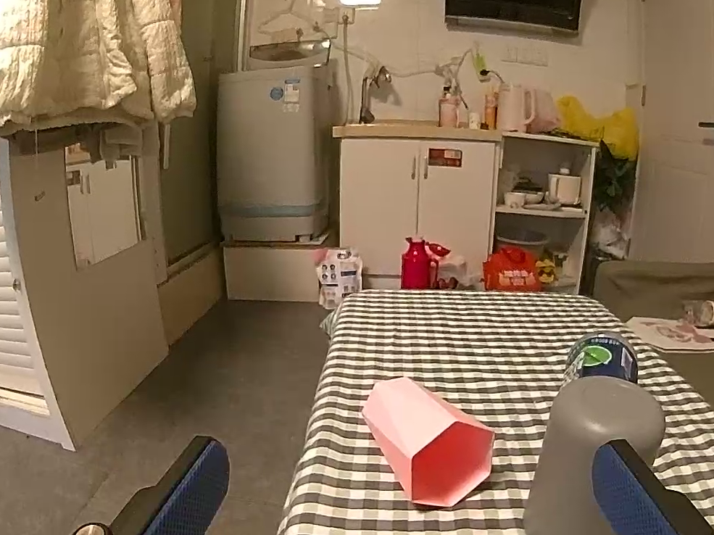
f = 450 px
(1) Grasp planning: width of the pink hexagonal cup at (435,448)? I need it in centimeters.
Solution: ~6.0 centimetres
